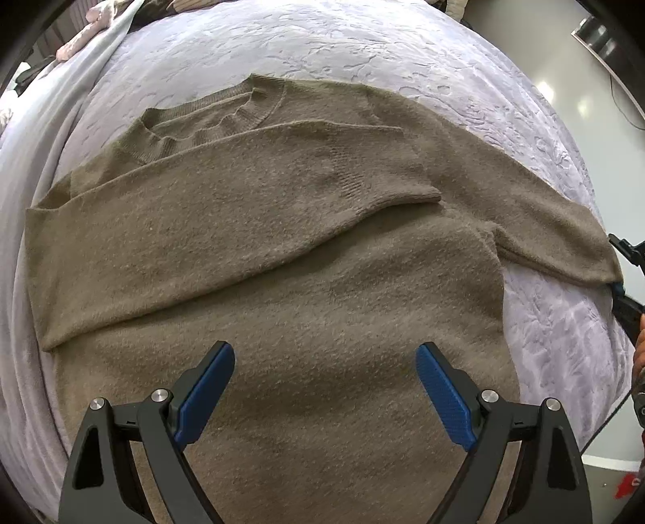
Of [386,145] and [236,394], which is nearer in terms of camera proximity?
[236,394]

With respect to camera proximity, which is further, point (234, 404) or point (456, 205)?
point (456, 205)

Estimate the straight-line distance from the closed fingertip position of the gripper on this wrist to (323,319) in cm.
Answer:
3.2

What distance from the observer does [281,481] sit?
0.425ft

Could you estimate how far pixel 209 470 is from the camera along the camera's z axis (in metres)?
0.124

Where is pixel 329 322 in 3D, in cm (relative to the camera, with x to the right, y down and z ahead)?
(0.4, 3.1, 16.2)

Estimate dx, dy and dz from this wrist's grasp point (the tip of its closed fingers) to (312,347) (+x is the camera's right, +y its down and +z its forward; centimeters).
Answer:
(-0.6, 1.2, 2.5)

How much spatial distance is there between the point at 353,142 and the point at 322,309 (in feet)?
0.483

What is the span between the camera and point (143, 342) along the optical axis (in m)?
0.142

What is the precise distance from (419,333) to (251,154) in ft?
0.627

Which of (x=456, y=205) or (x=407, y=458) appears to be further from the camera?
(x=456, y=205)

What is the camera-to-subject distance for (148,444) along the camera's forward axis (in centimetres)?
4.4

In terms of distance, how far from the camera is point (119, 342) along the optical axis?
0.456 ft

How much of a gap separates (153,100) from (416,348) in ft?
1.247

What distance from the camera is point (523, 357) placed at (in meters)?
0.176

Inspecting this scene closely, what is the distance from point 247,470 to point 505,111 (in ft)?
1.759

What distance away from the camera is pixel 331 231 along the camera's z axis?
172 millimetres

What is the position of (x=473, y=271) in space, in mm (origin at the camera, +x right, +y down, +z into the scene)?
(126, -3, 180)

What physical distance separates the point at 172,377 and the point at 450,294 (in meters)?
0.214

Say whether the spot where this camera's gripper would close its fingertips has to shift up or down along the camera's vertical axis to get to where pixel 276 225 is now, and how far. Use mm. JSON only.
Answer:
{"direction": "up", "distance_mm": 70}

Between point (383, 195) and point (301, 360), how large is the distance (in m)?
0.135

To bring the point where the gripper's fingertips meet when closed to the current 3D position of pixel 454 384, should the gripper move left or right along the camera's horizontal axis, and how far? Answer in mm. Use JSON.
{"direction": "right", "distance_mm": 49}

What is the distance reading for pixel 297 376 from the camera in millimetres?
150

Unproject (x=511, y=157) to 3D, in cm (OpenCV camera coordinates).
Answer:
(24.5, -15.1, 22.6)

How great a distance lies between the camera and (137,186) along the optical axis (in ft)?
0.528
